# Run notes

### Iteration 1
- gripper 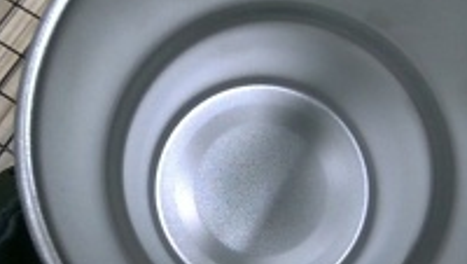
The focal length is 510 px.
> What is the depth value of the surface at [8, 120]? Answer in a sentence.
The depth is 158mm.
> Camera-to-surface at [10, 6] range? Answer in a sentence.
It's roughly 166mm from the lens.

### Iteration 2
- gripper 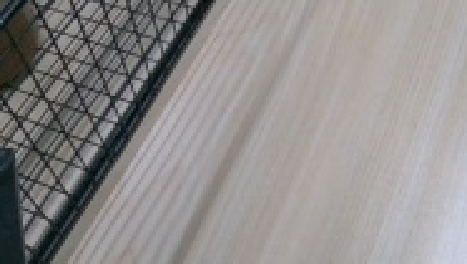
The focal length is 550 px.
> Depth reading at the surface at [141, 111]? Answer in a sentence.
It's roughly 260mm from the lens.
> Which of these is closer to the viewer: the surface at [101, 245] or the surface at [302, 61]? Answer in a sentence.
The closer one is the surface at [101, 245].
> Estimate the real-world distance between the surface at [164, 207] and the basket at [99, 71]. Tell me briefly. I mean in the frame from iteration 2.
Estimated: 82mm.
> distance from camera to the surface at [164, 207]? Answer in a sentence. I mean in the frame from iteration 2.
The depth is 235mm.
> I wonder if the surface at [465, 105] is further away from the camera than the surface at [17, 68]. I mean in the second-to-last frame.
nope
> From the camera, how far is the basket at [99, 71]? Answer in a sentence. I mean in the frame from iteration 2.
That's 272mm.
